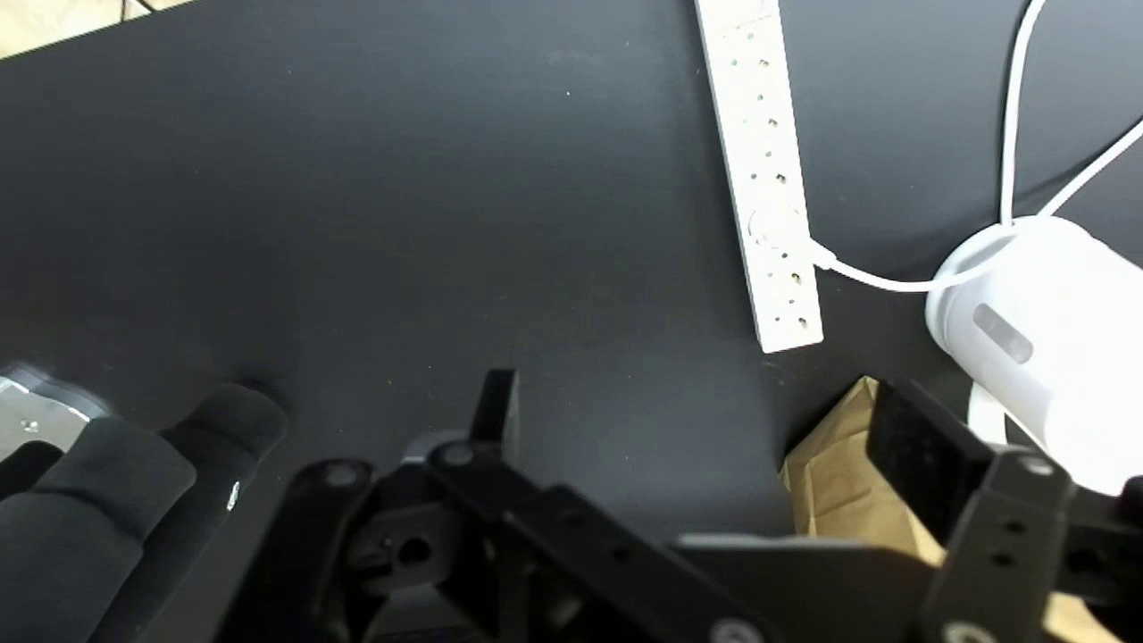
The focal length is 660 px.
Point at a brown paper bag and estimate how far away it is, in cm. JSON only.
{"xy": [851, 507], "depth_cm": 49.4}
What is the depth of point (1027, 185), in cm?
51.3
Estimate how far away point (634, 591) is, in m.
0.077
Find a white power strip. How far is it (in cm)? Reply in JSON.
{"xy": [747, 139], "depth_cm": 48.7}
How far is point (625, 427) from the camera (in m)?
0.645
